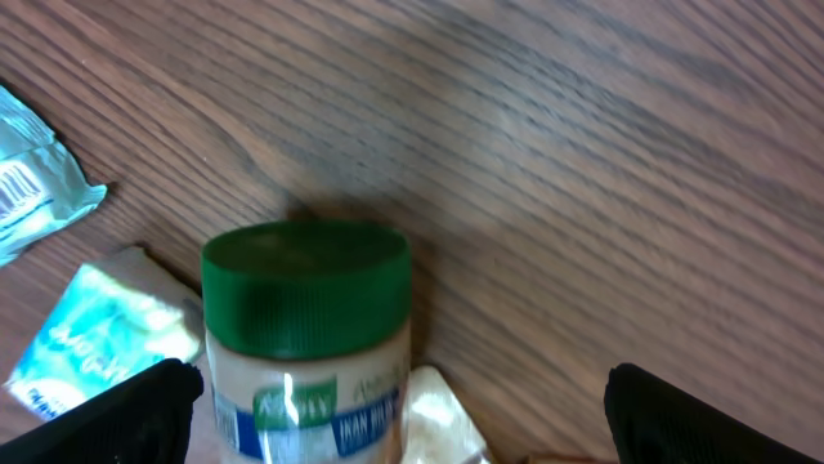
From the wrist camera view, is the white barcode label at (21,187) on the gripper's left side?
yes
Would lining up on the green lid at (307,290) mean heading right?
no
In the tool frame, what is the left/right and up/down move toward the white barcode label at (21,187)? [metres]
0.140 m left, 0.023 m up
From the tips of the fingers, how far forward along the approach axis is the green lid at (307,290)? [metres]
0.023 m
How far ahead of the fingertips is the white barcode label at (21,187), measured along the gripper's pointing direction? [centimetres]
6.9 cm
